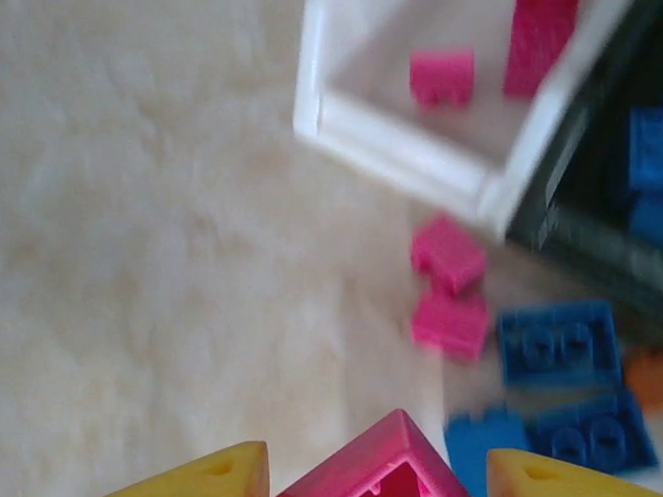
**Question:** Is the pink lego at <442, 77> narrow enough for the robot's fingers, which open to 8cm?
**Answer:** yes

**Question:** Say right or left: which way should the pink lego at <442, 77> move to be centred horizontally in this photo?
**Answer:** left

